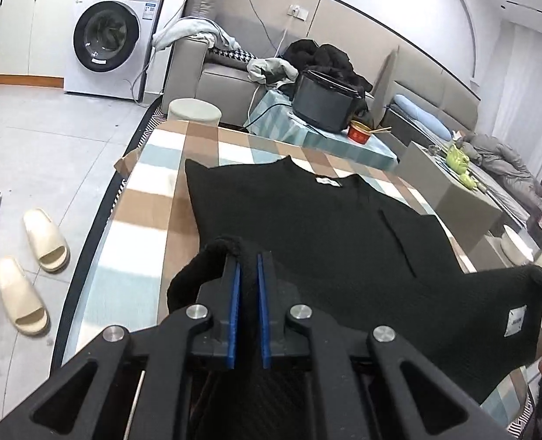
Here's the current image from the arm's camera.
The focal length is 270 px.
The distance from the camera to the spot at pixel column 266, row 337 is 3.0 in.
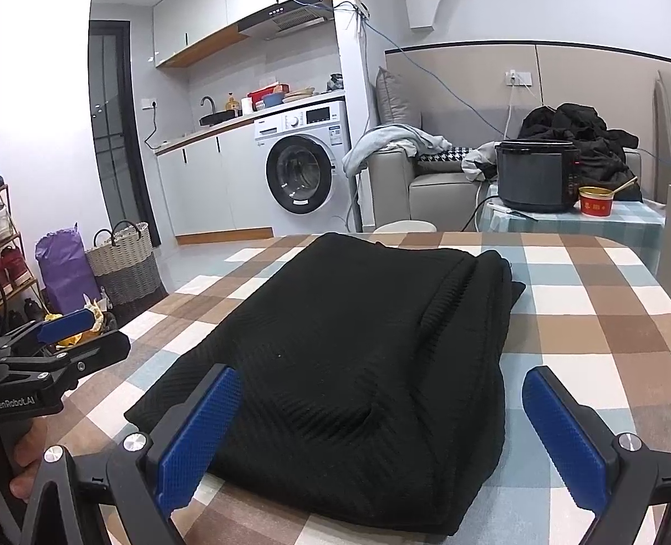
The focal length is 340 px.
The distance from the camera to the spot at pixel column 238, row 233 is 123.2 in.
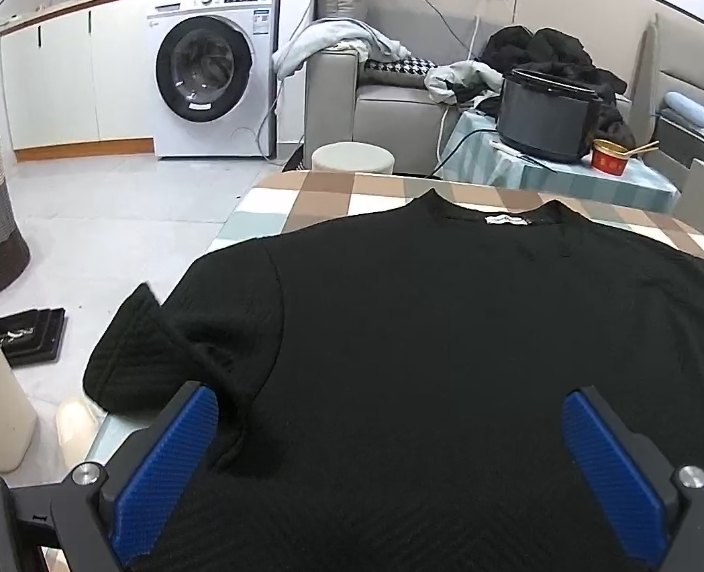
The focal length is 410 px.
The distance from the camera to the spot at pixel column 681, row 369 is 11.3 in.
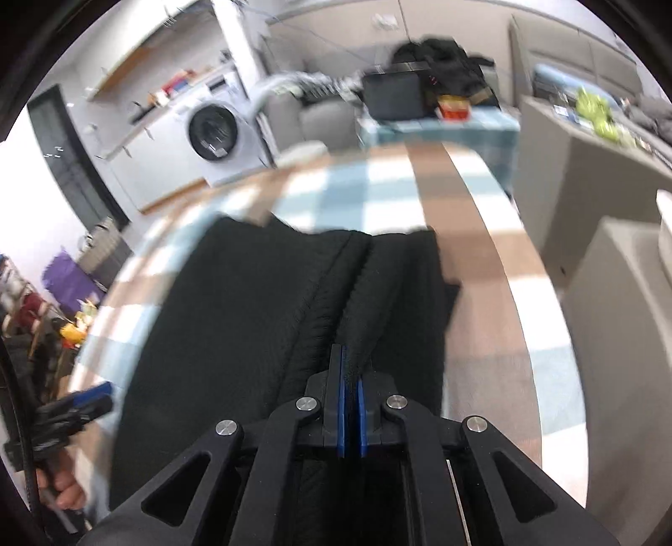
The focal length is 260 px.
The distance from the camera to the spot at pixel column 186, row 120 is 62.9 in.
